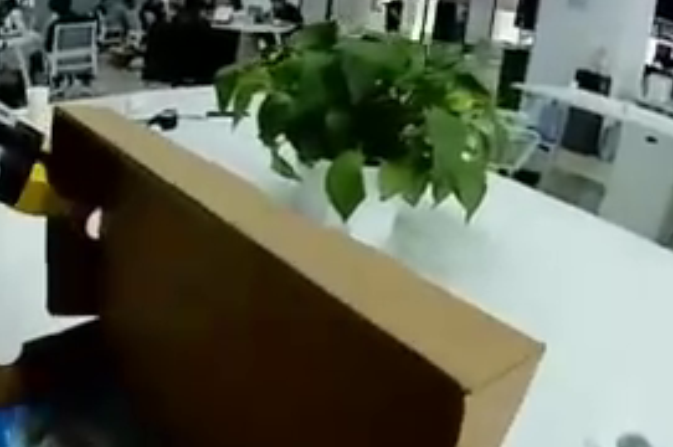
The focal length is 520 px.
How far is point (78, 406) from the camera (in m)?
0.341
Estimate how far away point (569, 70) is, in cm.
489.6
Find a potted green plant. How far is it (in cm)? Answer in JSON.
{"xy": [386, 108], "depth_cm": 57.4}
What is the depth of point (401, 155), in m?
0.593
